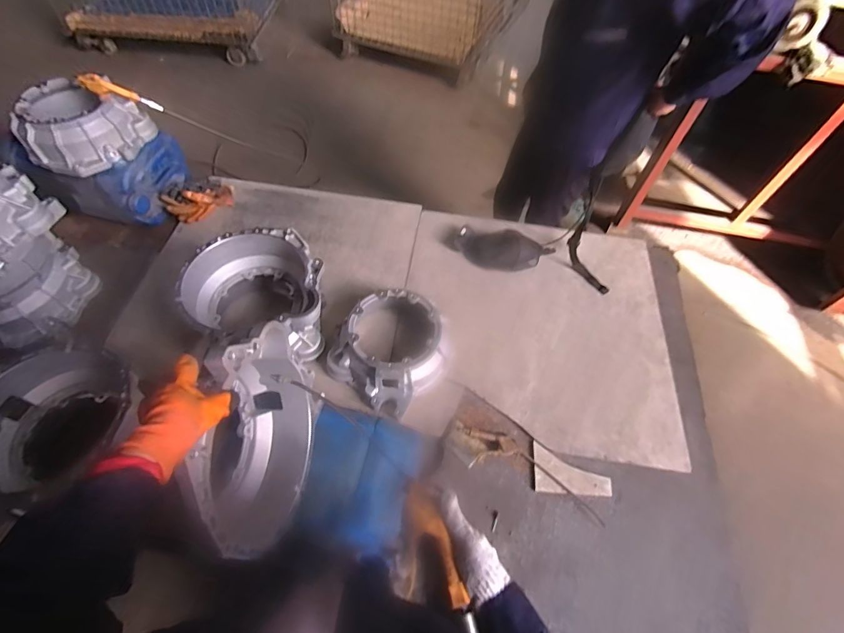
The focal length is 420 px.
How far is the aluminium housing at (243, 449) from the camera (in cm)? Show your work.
Edge pixels: (289, 330), (210, 541)
True size ≈ 37.1 cm
Size in the image = sqrt((289 - 210)^2 + (541 - 330)^2) = 225 px
Depth = focal length * true size / size in the image = 420 * 37.1 / 225 = 69.3 cm
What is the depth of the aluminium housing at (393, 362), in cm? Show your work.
Edge pixels: (430, 301), (355, 392)
True size ≈ 32.4 cm
Size in the image = sqrt((430 - 355)^2 + (392 - 301)^2) = 118 px
Depth = focal length * true size / size in the image = 420 * 32.4 / 118 = 115.3 cm
